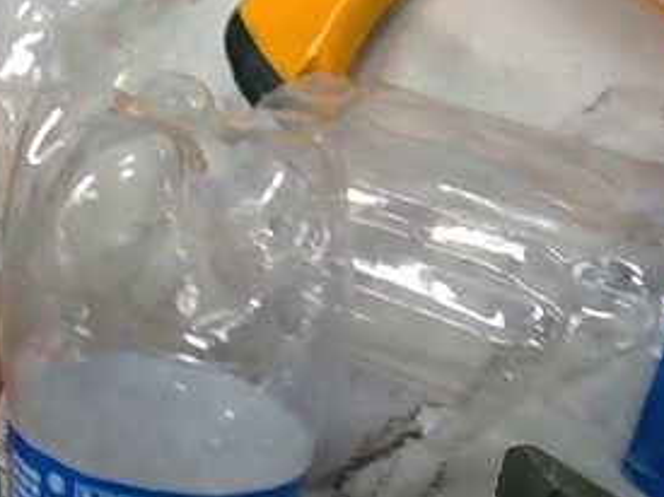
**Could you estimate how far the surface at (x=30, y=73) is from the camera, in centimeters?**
24.5 centimeters.

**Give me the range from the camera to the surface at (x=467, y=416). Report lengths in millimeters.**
237 millimeters.

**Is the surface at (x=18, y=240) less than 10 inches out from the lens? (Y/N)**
Y.

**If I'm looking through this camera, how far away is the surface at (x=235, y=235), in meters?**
0.166 meters.

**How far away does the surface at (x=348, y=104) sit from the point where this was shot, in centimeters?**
20.8 centimeters.

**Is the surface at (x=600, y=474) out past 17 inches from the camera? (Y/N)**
N.

